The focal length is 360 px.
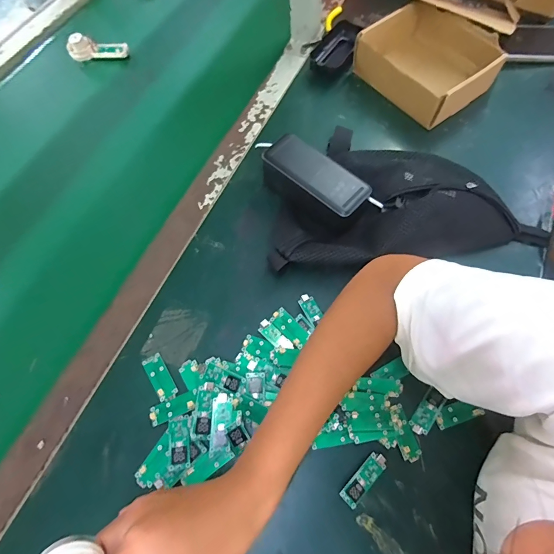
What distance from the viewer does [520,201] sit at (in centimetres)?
45.1

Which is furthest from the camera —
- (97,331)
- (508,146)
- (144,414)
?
(508,146)

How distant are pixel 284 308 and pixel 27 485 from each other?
29.0 cm

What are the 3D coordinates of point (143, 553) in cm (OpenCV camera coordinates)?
(-7.9, 16.4, 21.5)

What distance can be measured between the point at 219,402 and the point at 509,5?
2.510 feet

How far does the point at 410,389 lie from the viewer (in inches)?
14.08

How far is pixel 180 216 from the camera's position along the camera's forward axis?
46.0cm

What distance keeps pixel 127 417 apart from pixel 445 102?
0.528 meters

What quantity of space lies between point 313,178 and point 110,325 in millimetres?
277

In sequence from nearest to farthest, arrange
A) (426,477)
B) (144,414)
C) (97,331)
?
(426,477), (144,414), (97,331)

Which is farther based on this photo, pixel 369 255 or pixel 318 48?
pixel 318 48

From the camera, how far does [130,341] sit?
394mm

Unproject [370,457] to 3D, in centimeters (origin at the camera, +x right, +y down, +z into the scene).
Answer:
(8.9, 17.0, 33.1)

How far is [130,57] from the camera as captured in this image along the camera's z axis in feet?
1.983

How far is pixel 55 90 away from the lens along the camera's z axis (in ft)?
1.940

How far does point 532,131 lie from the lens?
49.0cm

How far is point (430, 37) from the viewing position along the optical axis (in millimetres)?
544

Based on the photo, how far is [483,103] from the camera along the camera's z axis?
1.692ft

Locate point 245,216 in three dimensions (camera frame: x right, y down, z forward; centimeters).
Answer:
(-3.9, -7.4, 45.2)

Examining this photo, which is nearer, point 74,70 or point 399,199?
point 399,199

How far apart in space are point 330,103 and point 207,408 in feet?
1.470

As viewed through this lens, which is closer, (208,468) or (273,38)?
(208,468)

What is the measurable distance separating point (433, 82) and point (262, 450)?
0.606 meters
